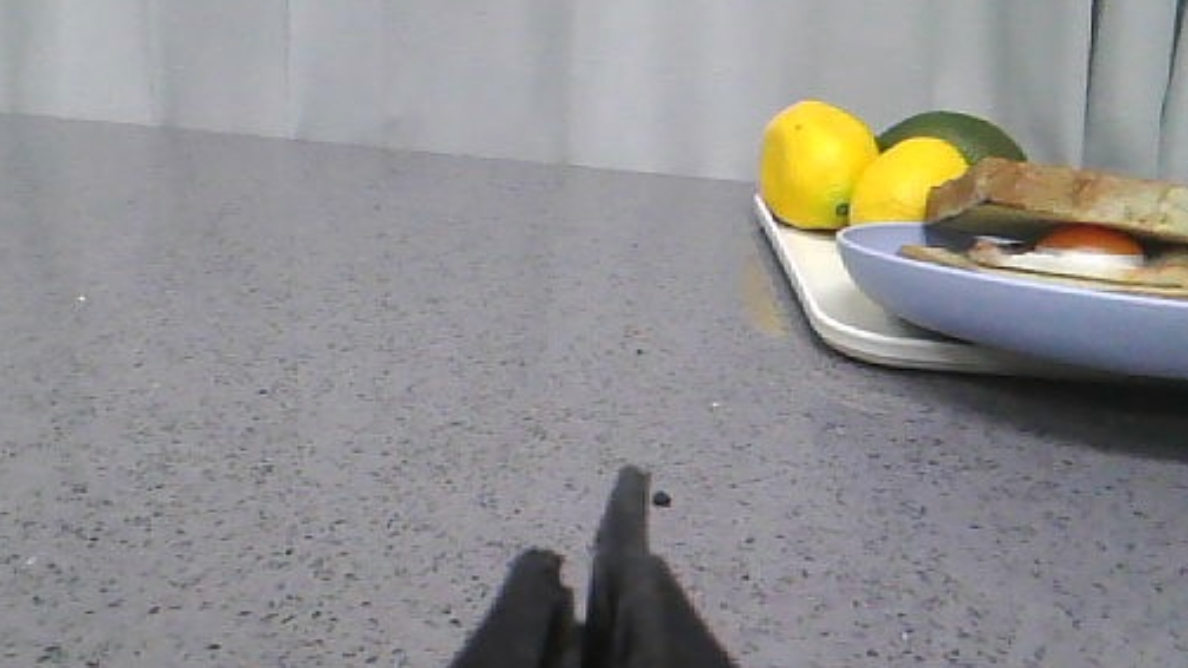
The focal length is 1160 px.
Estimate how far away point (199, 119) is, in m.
0.776
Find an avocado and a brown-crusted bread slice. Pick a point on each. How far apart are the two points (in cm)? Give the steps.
Avocado: pixel (955, 128), depth ~ 64.2 cm
Brown-crusted bread slice: pixel (1120, 211), depth ~ 45.5 cm
Offset in the image plane ~ 7.2 cm
Depth offset = 64.2 - 45.5 = 18.7 cm
Straight-line distance = sqrt(offset in the image plane**2 + depth offset**2) = sqrt(7.2**2 + 18.7**2) = 20.0 cm
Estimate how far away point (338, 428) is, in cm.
37.4
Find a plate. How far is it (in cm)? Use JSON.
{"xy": [1097, 326], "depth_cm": 38.8}
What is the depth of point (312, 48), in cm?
75.8
